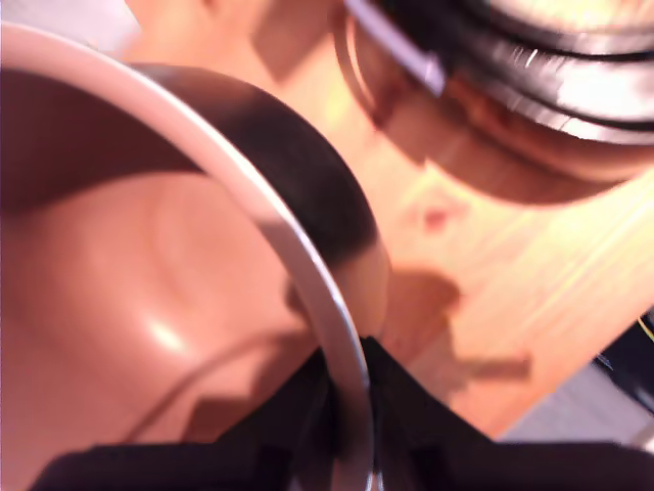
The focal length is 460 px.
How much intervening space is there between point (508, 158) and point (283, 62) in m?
0.183

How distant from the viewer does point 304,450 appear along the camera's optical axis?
0.082 meters

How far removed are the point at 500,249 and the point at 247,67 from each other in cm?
23.9

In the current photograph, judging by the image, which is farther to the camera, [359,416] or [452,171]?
[452,171]

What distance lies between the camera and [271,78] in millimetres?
365

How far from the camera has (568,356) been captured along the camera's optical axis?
313 mm

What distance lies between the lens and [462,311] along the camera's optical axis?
333mm

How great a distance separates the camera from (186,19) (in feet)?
1.260

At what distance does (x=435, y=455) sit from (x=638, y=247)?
0.298 m

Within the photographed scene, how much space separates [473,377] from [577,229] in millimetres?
125

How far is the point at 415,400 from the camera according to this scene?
9.3 cm

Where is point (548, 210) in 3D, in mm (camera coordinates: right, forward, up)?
(145, 310, 22)

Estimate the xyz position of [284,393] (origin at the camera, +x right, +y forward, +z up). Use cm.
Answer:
(-1.0, 9.8, -3.2)

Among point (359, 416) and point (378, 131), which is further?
point (378, 131)

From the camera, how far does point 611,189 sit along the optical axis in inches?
11.76

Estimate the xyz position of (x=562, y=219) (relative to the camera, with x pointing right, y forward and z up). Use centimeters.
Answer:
(15.4, 30.8, 1.6)

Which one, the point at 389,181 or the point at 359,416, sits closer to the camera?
the point at 359,416

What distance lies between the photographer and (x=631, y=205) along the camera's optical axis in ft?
0.971

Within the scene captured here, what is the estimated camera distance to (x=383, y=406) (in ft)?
0.306

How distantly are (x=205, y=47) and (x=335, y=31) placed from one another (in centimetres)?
11.1

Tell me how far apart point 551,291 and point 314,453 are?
0.268 m
